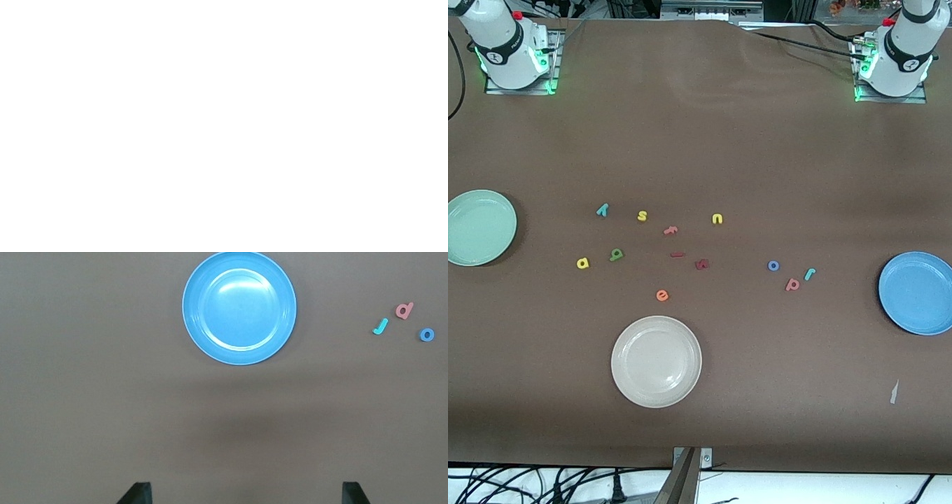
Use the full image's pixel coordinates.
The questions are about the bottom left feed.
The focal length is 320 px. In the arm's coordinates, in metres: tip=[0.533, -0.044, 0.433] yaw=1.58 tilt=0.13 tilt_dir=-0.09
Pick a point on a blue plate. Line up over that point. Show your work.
Blue plate: pixel (239, 307)
Spot straight below the gripper: (265, 349)
Gap right in the picture ~ -0.043 m
Gap up in the picture ~ 0.075 m
Picture right, in the arm's axes = (cos(yaw), sin(yaw)) = (cos(1.58), sin(1.58)) = (-0.009, 1.000)
Picture up, in the arm's axes = (-sin(yaw), cos(yaw)) = (-1.000, -0.009)
Move = gap right * picture right + gap up * picture up = -0.043 * (-0.009, 1.000) + 0.075 * (-1.000, -0.009) = (-0.075, -0.044) m
New position = tip + move = (0.533, -0.044) + (-0.075, -0.044) = (0.458, -0.088) m
Distance to move = sqrt((-0.075)**2 + (-0.044)**2) = 0.087 m
Lined up before the move (within 0.02 m)? 0.087 >= 0.02, so no
